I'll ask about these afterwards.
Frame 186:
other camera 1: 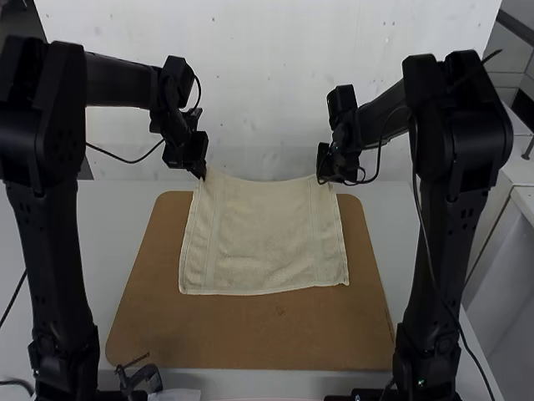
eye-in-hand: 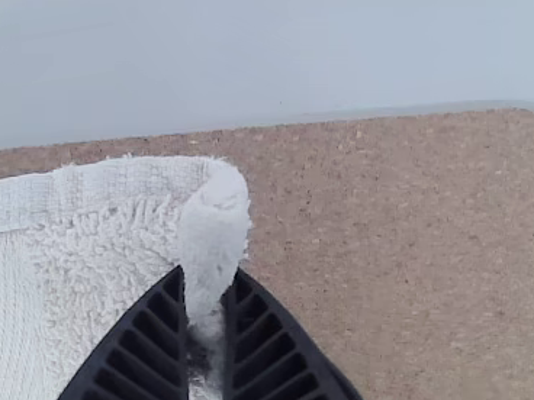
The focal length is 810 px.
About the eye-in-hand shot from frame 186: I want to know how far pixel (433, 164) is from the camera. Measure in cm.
22.1 centimeters

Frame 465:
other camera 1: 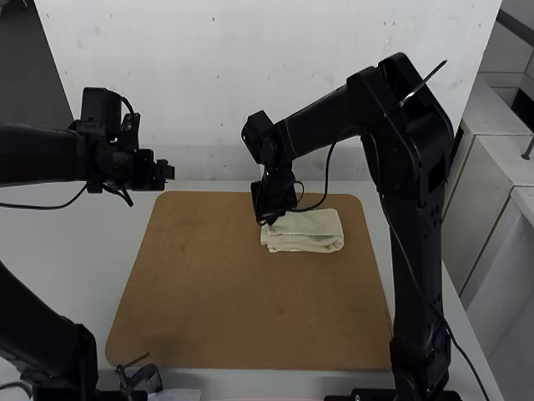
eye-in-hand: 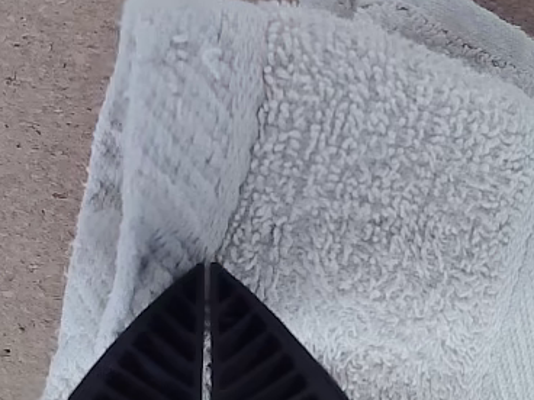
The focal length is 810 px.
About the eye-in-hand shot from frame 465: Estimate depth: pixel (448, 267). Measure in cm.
17.1 centimeters

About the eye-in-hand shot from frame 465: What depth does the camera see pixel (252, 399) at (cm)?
11.6 centimeters

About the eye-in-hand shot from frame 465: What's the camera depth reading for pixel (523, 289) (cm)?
17.5 centimeters

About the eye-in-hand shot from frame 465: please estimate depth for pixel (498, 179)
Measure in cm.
16.9 centimeters

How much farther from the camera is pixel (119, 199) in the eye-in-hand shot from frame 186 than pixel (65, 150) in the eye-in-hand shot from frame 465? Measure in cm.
4.2 centimeters

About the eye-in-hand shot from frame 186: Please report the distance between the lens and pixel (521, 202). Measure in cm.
21.7 centimeters

